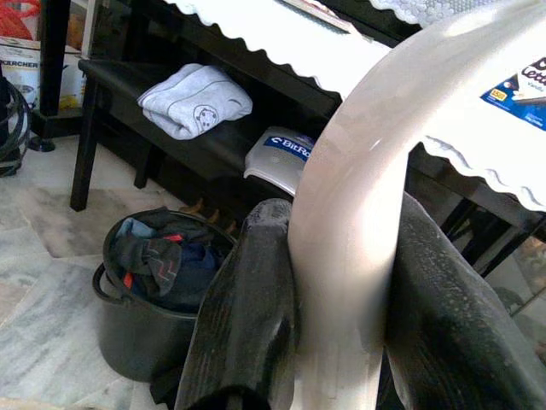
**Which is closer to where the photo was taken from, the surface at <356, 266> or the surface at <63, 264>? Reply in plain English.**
The surface at <356, 266> is closer.

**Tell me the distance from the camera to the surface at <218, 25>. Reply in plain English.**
I'd say 70 centimetres.

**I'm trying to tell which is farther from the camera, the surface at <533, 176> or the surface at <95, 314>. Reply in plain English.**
The surface at <95, 314> is further away.

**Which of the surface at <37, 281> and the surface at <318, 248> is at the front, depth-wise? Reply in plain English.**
Pretty sure it's the surface at <318, 248>.

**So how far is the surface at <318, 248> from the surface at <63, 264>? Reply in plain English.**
93 centimetres

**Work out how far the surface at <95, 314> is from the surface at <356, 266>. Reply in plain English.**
Best guess: 86 centimetres.

